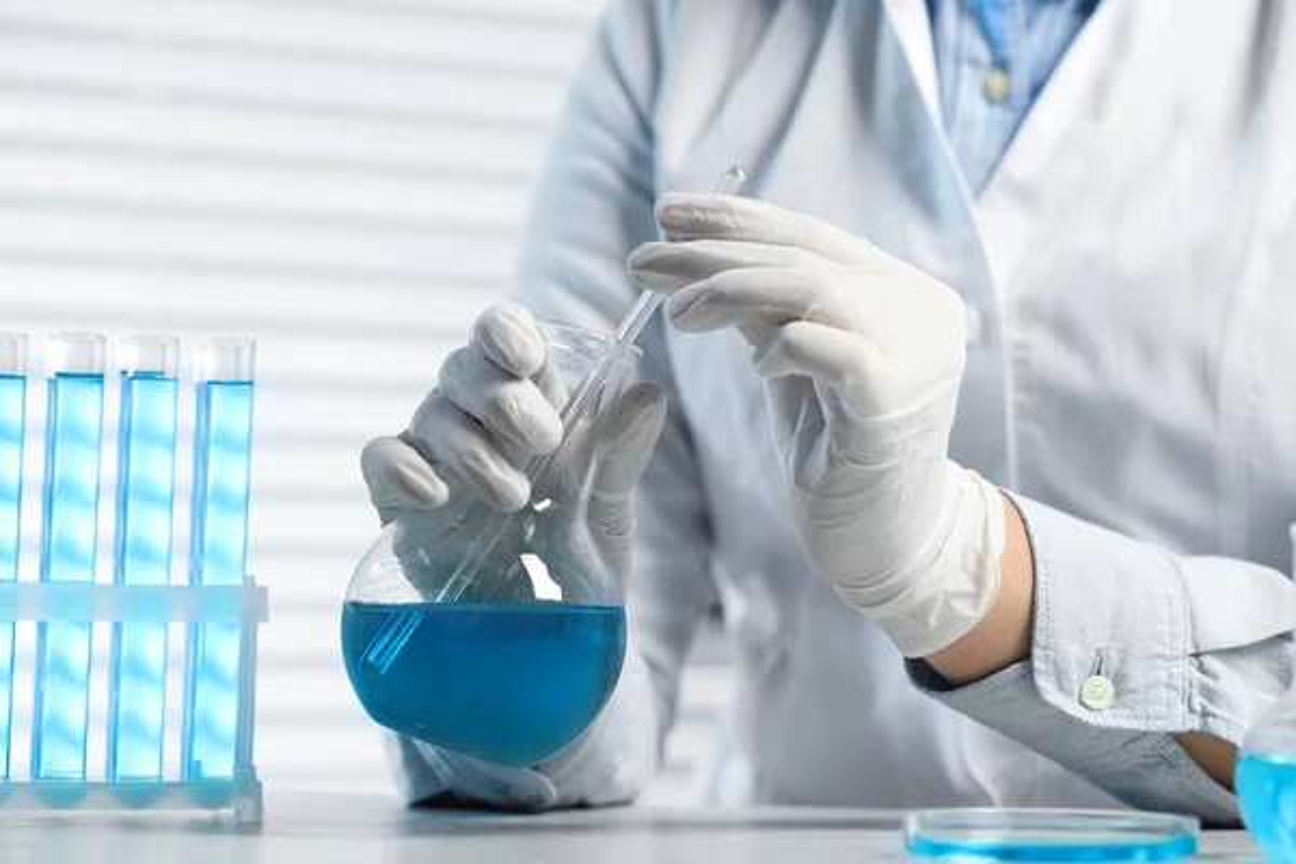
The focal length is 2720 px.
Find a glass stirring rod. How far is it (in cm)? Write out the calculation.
Location: (536, 467)
Edges: (381, 670), (744, 173)
Size in the image = sqrt((744 - 381)**2 + (670 - 173)**2) = 615 px
Actual size ~ 19.1 cm
Distance from the camera = focal length * actual size / size in the image = 2720 * 19.1 / 615 = 84.5 cm
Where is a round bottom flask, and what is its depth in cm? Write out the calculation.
Location: (497, 599)
Edges: (437, 746), (610, 340)
Size in the image = sqrt((610 - 437)**2 + (746 - 340)**2) = 441 px
Actual size ~ 13.6 cm
Distance from the camera = focal length * actual size / size in the image = 2720 * 13.6 / 441 = 83.9 cm
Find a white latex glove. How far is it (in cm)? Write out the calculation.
Location: (845, 402)
Edges: (729, 199), (970, 627)
Size in the image = sqrt((970 - 729)**2 + (627 - 199)**2) = 491 px
Actual size ~ 15.9 cm
Distance from the camera = focal length * actual size / size in the image = 2720 * 15.9 / 491 = 88.1 cm
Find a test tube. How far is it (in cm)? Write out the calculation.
Location: (68, 554)
Edges: (59, 778), (81, 333)
Size in the image = sqrt((81 - 59)**2 + (778 - 333)**2) = 446 px
Actual size ~ 14.7 cm
Distance from the camera = focal length * actual size / size in the image = 2720 * 14.7 / 446 = 89.7 cm
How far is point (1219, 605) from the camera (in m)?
0.938
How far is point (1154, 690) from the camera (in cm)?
92.9
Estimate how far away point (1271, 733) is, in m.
0.731
